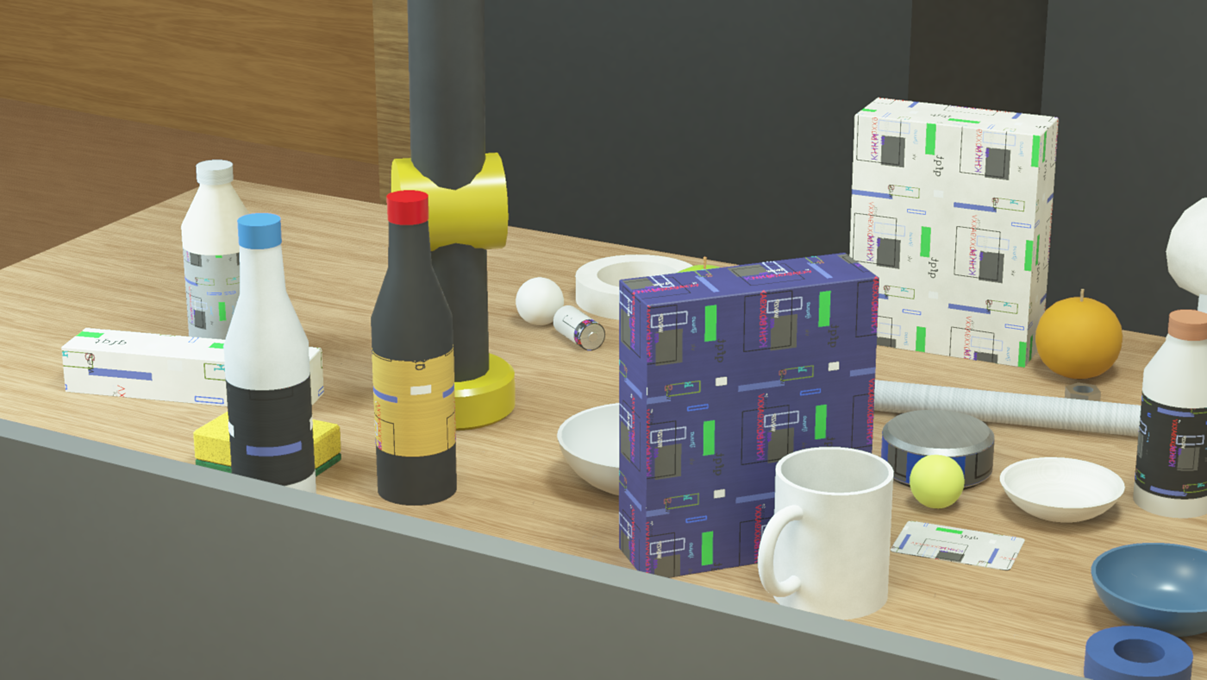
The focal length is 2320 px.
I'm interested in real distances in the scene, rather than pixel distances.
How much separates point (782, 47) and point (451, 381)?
1.051m

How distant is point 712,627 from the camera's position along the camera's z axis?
3.678 feet

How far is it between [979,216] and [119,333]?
0.730 m

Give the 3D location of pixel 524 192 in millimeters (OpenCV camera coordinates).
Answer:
(-98, -182, 2873)

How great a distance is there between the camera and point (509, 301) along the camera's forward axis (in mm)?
2137

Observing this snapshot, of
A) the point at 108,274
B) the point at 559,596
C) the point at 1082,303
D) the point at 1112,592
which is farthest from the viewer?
the point at 108,274

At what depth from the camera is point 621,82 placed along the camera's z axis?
275.7cm

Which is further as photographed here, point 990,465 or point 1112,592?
point 990,465

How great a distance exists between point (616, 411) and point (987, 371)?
0.362 metres

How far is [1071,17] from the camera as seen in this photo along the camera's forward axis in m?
2.976

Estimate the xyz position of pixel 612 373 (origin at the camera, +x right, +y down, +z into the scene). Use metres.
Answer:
(0.008, 0.028, 1.969)

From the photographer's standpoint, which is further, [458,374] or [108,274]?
[108,274]

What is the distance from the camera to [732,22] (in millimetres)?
2661

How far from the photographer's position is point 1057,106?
3023mm

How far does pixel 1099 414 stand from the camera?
183.0cm

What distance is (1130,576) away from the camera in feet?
5.176

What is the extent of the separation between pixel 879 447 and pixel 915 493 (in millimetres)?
119
